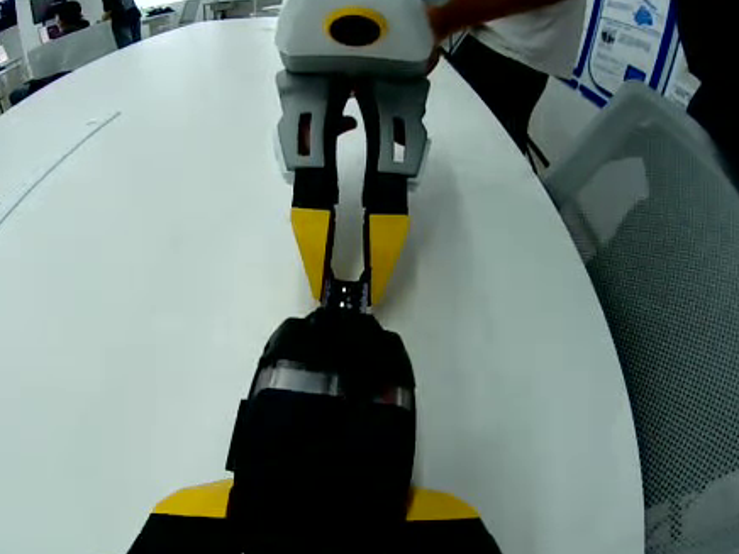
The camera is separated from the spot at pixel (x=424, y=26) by 5.6 inches.
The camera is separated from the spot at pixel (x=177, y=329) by 7.1 inches.
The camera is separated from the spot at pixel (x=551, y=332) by 8.9 inches.
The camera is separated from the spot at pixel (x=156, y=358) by 6.5 inches.
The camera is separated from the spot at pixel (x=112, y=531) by 3.8 inches.
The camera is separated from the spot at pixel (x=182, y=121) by 14.9 inches.
